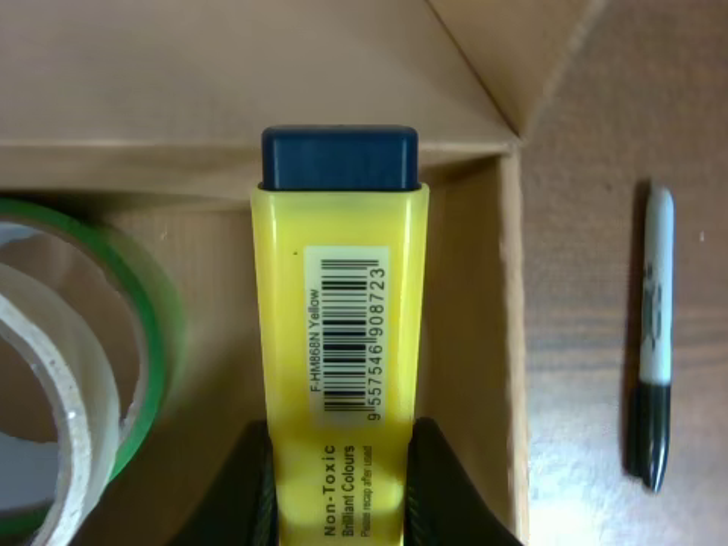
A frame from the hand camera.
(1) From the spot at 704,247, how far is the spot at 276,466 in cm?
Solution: 24.3 centimeters
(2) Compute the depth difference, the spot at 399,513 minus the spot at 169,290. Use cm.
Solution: -10.0 centimeters
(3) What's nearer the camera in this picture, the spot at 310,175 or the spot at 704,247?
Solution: the spot at 310,175
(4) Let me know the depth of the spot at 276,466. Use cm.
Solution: 8.2 centimeters
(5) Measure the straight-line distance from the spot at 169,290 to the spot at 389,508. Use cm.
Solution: 13.2 centimeters
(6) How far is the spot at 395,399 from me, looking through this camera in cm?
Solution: 7.7 centimeters
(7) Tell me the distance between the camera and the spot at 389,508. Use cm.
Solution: 8.3 centimeters
